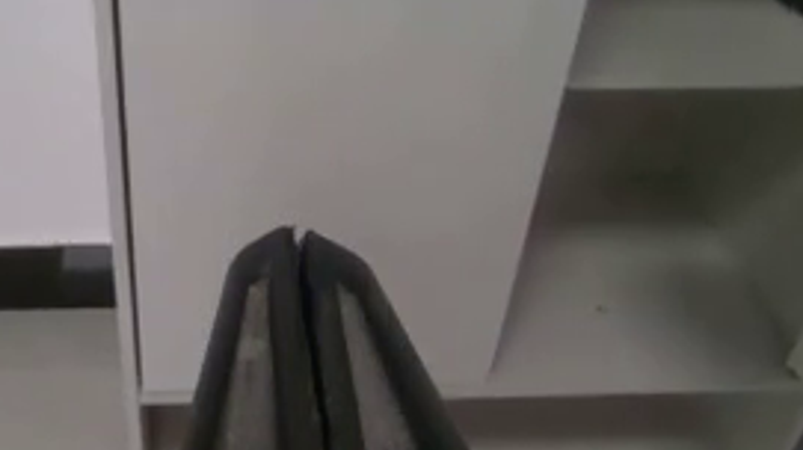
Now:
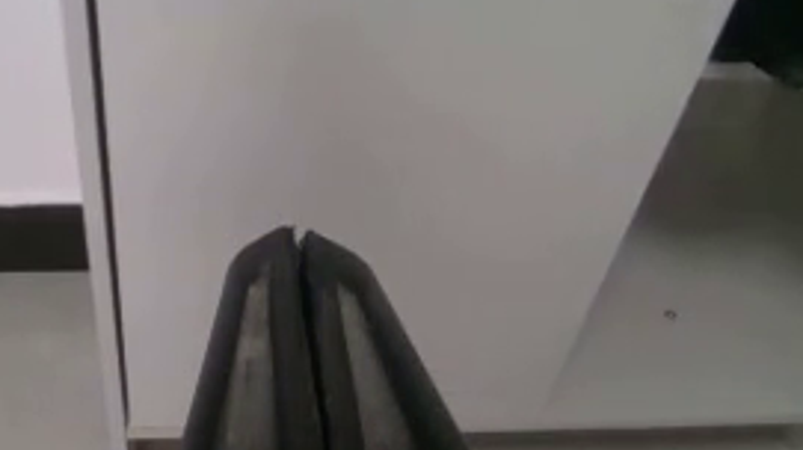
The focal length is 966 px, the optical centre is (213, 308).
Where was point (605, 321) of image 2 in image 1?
[542, 310]
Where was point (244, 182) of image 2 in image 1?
[230, 160]
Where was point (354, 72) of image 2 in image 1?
[308, 69]
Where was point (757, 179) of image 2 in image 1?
[670, 202]
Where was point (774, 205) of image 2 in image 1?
[685, 221]
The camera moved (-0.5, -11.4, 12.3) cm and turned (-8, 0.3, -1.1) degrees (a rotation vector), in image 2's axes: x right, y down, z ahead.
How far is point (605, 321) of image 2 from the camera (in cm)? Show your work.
In image 1: (542, 310)
Lens distortion: small
Corrected for the turn = (542, 310) rotated by (8, -0.3, 1.1) degrees = (541, 181)
Shift in y = 181 − 321 = -140 px
Pixels from centre = 181 − 308 = -127 px
Depth = (focal length × move down − pixels from centre × move ahead) / shift = (966 × (-11.4) − (-127) × 12.3) / (-140) = (-11012.4 − (-1562.1)) / (-140) = -9450.3 / (-140) = 67.5 cm
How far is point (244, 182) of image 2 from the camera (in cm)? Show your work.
In image 1: (230, 160)
Lens distortion: small
Corrected for the turn = (230, 160) rotated by (8, -0.3, 1.1) degrees = (230, 18)
Shift in y = 18 − 182 = -164 px
Pixels from centre = 18 − 308 = -290 px
Depth = (focal length × move down − pixels from centre × move ahead) / shift = (966 × (-11.4) − (-290) × 12.3) / (-164) = (-11012.4 − (-3567)) / (-164) = -7445.4 / (-164) = 45.4 cm
